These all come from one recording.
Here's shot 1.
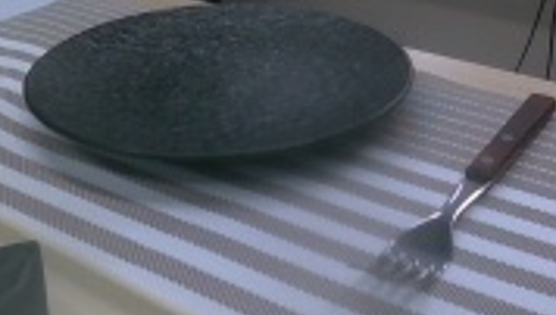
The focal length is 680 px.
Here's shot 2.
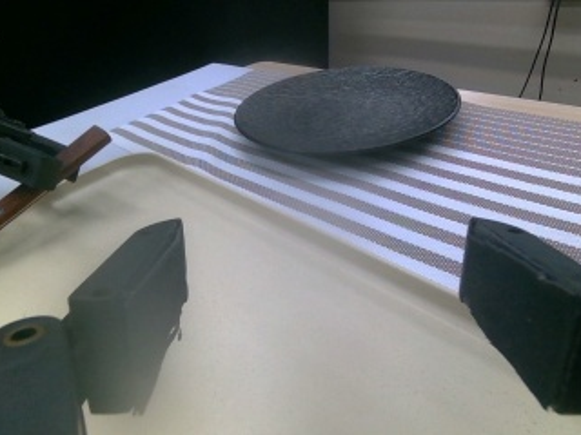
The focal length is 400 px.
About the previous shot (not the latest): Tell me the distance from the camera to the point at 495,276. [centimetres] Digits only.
25.2

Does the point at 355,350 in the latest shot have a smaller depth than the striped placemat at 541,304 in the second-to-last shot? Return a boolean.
True

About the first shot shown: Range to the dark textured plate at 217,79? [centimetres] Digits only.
39.8

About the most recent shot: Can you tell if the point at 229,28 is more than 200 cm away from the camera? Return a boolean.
False

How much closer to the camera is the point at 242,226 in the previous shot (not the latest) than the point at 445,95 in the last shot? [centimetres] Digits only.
7.8

